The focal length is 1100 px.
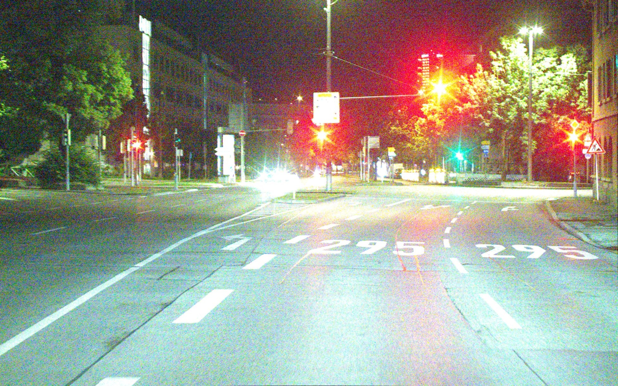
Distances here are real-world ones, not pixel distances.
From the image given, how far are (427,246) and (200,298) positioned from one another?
10339 mm

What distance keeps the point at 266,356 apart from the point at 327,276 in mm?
6777

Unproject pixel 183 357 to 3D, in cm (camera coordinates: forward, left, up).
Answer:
(895, 100, -136)

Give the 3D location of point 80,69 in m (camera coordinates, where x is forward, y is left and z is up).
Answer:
(63.97, 13.13, 6.90)

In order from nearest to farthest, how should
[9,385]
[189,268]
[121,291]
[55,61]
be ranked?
[9,385]
[121,291]
[189,268]
[55,61]

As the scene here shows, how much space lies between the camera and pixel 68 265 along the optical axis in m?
16.8

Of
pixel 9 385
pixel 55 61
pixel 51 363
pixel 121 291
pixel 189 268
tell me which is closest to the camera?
pixel 9 385

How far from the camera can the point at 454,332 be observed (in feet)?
35.2

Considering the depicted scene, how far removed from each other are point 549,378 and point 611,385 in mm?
503

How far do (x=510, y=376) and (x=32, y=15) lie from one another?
2561 inches

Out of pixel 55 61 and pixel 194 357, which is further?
pixel 55 61

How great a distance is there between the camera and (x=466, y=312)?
1220 cm

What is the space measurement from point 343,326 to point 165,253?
343 inches

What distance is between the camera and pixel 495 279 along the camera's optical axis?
16000 mm

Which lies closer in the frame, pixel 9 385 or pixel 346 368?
pixel 9 385

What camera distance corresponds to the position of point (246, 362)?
8.81 m

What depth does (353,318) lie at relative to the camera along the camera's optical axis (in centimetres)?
1163

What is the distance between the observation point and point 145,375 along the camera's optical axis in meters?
8.17

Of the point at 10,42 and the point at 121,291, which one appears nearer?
the point at 121,291

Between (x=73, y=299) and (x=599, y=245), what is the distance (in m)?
14.9

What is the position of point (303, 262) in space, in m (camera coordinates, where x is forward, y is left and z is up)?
(18.45, 0.07, -1.22)

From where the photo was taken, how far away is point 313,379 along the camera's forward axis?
8162 mm

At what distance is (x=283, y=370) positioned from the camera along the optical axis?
28.1 ft
